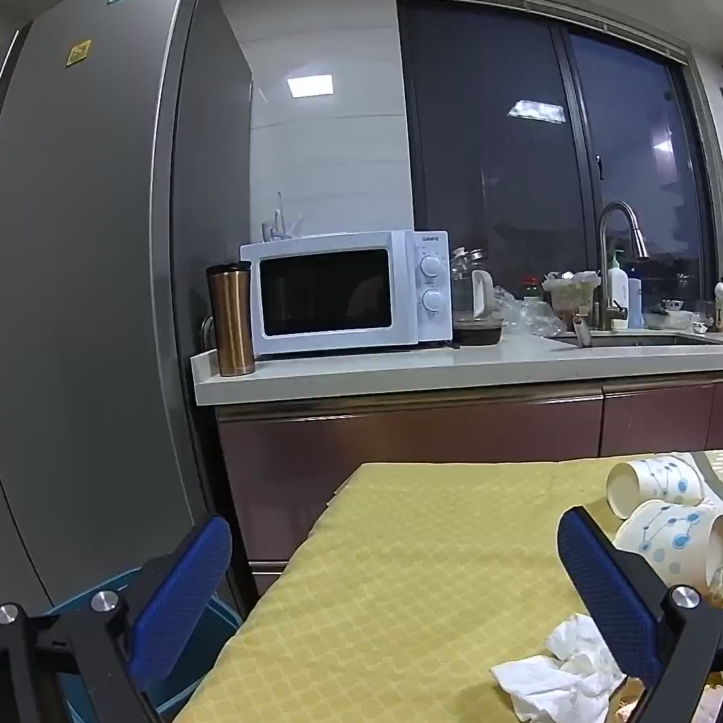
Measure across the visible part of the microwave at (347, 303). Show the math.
Actual size ≈ 24.2 cm
Edge pixels: (343, 233), (351, 347)
Size in the image = sqrt((351 - 343)^2 + (347 - 233)^2) = 114 px
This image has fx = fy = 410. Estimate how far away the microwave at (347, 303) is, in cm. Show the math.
Distance = focal length * actual size / size in the image = 410 * 24.2 / 114 = 87.0 cm
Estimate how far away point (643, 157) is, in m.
1.287
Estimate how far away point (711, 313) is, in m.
1.391
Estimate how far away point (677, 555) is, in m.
0.185
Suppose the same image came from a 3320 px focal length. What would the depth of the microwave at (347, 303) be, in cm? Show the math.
Distance = focal length * actual size / size in the image = 3320 * 24.2 / 114 = 704.8 cm
